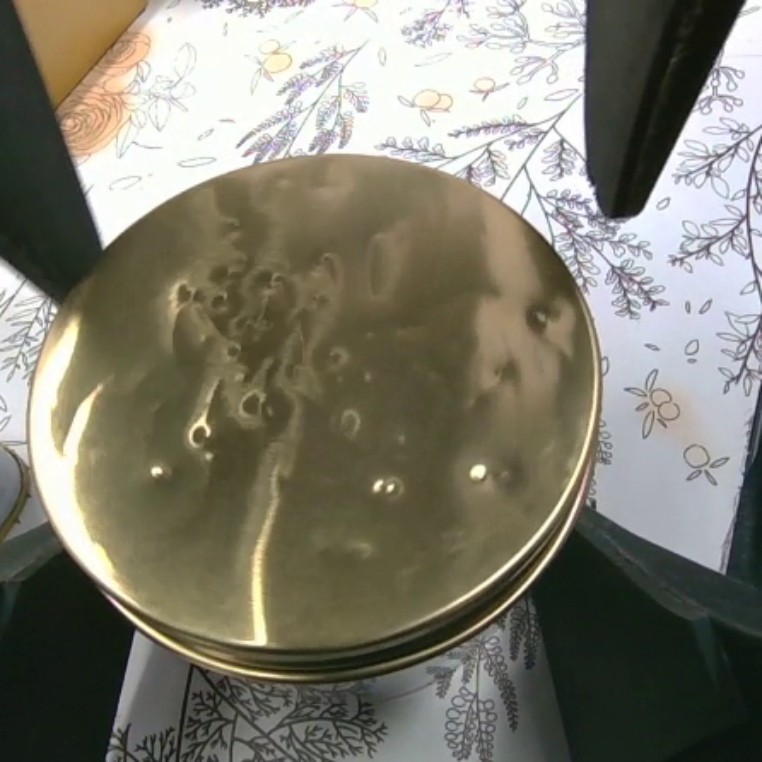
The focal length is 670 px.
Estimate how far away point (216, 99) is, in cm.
23.8
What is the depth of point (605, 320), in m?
0.175
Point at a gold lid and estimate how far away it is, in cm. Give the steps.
Pixel: (316, 392)
Edge pixels: (29, 430), (599, 397)
Span in the image = √((599 − 29)² + (430 − 397)²) = 571 px
Real span ≈ 7.8 cm
Distance from the camera = focal length × real span / span in the image = 670 × 7.8 / 571 = 9.2 cm
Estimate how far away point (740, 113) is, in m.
0.207
